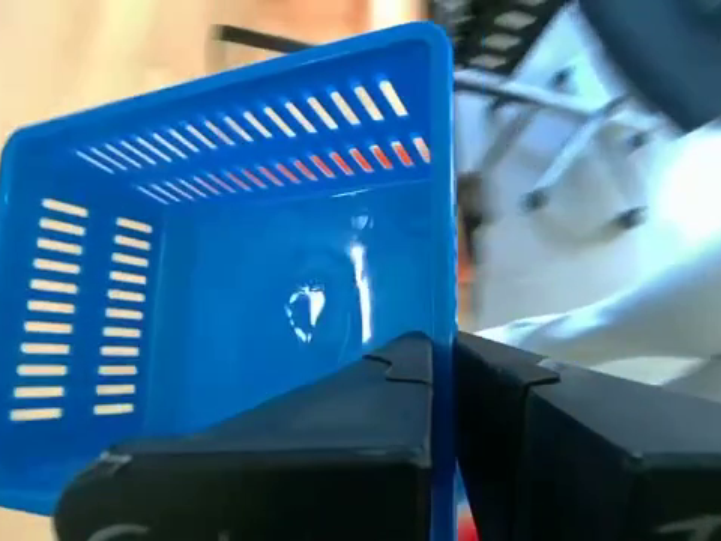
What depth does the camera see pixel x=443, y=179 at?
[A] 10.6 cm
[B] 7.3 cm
[A] 10.6 cm
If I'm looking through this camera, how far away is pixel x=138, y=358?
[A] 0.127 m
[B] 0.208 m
[B] 0.208 m
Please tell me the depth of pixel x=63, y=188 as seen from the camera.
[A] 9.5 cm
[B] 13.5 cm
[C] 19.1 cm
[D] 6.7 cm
[C] 19.1 cm
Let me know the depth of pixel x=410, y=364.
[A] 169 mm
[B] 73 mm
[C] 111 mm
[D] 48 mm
[B] 73 mm
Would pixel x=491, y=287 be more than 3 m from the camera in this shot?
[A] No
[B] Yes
[A] No
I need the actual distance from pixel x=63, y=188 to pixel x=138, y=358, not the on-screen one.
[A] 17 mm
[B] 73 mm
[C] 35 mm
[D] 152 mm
[B] 73 mm
